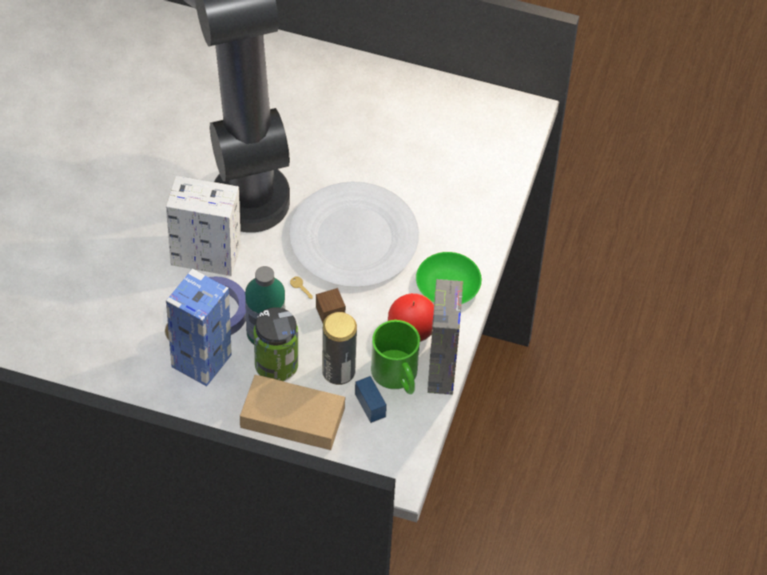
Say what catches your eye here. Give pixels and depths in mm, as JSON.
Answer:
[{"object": "box", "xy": [292, 412], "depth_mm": 3578}]

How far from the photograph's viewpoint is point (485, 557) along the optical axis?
435.2 cm

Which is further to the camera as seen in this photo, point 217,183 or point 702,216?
point 702,216

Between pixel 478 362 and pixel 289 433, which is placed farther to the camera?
pixel 478 362

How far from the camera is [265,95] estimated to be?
3.631 metres

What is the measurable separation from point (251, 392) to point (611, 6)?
6.135 feet

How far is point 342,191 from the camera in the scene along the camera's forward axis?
3851mm

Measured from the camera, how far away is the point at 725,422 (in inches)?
178.54

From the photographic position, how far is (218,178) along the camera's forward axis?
3830mm

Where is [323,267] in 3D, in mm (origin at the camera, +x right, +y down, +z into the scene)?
(-96, -33, 3764)

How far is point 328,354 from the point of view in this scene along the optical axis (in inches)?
141.05

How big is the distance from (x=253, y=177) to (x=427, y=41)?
442mm

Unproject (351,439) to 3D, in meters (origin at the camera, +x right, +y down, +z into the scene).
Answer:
(-0.049, 0.235, 3.595)

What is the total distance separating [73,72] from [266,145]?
49.4cm

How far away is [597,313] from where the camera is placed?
4.672 metres

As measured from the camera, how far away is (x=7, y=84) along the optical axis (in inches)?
156.49

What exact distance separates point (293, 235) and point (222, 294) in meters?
0.311

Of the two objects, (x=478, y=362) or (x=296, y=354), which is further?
(x=478, y=362)
